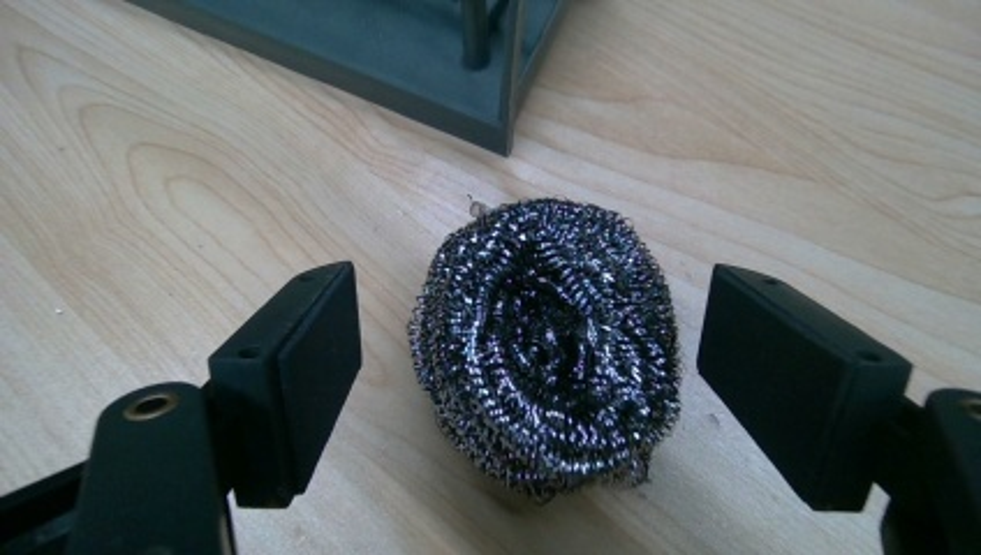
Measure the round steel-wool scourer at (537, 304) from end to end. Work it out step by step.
True span ≈ 5.7 cm
Edge pixels: (521, 204), (567, 488)
Span in pixels = √((567 − 521)² + (488 − 204)²) = 288 px
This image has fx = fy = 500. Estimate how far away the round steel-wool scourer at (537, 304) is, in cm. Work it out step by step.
Depth = focal length × true span / span in pixels = 500 × 5.7 / 288 = 9.9 cm
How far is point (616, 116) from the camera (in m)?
0.174
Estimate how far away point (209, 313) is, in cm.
14.8
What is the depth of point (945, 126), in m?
0.169
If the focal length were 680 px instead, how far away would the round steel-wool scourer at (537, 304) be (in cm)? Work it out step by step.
Depth = focal length × true span / span in pixels = 680 × 5.7 / 288 = 13.5 cm
